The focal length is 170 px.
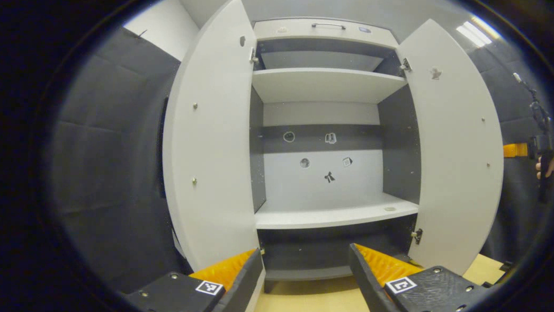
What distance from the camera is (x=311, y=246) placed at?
1.803 feet

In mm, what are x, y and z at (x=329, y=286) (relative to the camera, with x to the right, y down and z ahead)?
(159, 511, 394)

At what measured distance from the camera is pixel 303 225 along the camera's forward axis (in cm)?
37.0

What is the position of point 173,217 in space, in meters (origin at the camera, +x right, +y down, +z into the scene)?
(-0.113, 0.071, 0.145)

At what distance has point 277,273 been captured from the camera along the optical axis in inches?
15.34

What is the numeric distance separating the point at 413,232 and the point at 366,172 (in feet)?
1.183

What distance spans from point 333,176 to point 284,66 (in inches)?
22.77

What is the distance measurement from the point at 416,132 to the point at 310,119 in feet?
1.365

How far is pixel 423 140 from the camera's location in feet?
1.145

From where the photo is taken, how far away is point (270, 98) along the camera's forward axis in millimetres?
646

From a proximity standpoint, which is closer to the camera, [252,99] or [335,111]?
[252,99]

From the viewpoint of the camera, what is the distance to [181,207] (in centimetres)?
15.2

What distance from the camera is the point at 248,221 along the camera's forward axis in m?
0.352

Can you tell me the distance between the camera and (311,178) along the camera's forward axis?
0.661m

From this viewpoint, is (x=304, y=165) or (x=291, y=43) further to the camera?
(x=304, y=165)

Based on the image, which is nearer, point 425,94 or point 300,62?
point 425,94

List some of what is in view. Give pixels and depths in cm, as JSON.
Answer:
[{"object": "tall two-door cabinet", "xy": [325, 130], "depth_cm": 66.8}]

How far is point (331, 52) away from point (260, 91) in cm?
32.8
